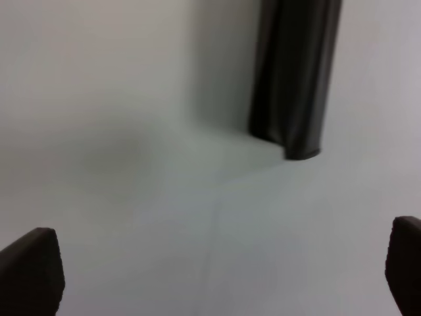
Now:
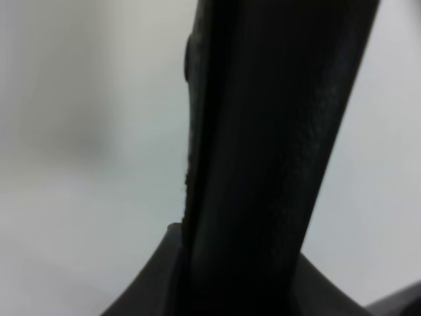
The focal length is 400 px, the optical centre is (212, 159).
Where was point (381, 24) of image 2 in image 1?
out of view
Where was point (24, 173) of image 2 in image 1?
[99, 76]
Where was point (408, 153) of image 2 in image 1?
out of view
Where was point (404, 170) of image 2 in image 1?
out of view
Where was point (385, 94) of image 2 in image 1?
out of view
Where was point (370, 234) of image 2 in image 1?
out of view
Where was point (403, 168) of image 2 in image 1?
out of view
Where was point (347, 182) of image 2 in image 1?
out of view
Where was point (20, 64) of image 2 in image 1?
out of view
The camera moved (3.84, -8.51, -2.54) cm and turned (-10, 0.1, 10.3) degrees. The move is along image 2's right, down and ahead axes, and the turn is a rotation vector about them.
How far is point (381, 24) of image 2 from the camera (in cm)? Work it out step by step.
In image 1: out of view, so can't triangulate
Depth ≈ 22.4 cm
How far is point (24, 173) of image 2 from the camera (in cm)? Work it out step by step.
In image 1: (99, 76)
Lens distortion: small
Corrected for the turn = (99, 76) rotated by (10, -0.1, -10.3) degrees = (73, 23)
Shift in y = 23 - 173 = -150 px
Pixels from centre = 23 - 159 = -136 px
Depth = (focal length · move down - pixels from centre · move ahead) / shift = (400 · (-8.51) - (-136) · (-2.54)) / (-150) = (-3404 - 345.44) / (-150) = -3749.44 / (-150) = 25.0 cm
